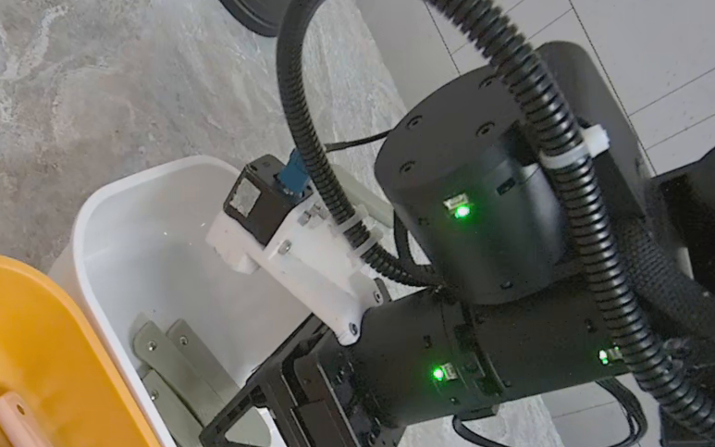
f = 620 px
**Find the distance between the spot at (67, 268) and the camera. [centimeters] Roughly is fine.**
The depth is 27 centimeters.

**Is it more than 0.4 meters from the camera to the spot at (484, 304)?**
no

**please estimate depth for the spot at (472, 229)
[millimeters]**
220 millimeters from the camera.

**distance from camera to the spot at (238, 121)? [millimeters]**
Approximately 516 millimeters.

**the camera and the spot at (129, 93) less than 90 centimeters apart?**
yes

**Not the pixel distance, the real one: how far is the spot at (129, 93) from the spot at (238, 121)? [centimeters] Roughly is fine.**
Estimated: 10 centimeters.

